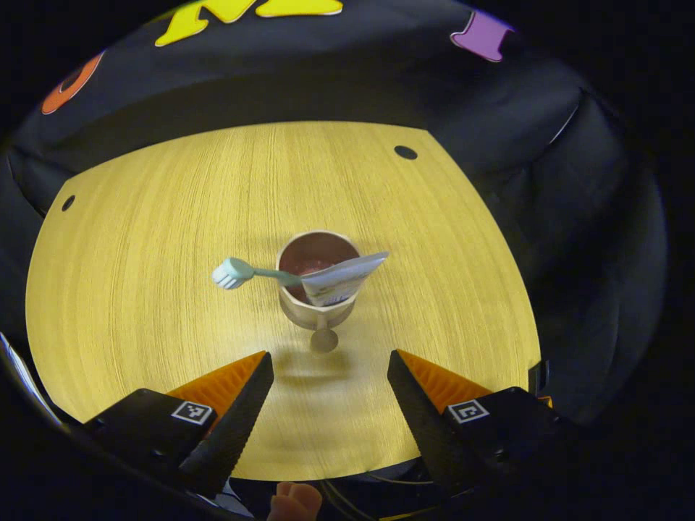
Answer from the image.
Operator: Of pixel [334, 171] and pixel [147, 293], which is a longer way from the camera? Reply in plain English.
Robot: Pixel [334, 171] is the more distant one.
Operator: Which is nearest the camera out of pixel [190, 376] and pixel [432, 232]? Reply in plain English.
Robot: Pixel [190, 376], by the look of it.
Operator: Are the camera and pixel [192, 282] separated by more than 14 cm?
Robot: yes
